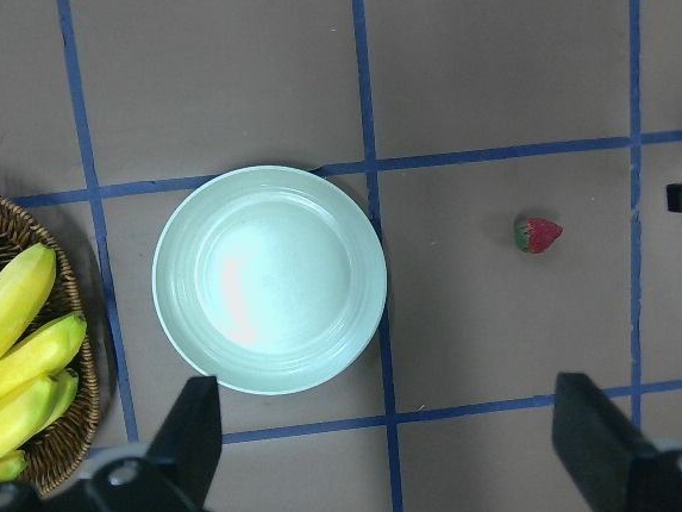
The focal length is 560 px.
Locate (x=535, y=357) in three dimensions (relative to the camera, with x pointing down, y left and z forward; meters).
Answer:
(0.095, -0.182, 0.522)

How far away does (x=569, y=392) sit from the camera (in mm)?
134

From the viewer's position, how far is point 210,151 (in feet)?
1.544

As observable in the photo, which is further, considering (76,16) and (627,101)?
(627,101)

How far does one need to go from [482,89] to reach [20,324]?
41.5 cm

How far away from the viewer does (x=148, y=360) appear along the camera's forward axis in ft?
1.639

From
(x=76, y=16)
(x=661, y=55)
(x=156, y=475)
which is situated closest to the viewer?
(x=156, y=475)

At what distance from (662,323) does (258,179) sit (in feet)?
1.306

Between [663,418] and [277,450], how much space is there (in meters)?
0.375

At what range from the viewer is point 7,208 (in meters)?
0.439

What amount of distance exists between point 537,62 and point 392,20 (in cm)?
13.0

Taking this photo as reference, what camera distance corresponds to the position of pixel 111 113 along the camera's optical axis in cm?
46.0

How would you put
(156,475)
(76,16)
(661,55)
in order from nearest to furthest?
(156,475) < (76,16) < (661,55)

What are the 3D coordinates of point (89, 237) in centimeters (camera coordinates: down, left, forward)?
(-1.6, 21.4, 47.7)

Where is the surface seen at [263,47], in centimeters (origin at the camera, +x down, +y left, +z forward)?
(-17.2, 6.4, 45.8)

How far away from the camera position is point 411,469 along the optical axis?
534 mm

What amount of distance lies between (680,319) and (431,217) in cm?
26.1

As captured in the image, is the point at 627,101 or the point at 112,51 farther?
the point at 627,101

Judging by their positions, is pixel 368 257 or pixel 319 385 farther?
pixel 319 385

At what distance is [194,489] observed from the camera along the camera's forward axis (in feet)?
0.399

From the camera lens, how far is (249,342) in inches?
19.54

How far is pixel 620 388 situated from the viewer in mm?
533
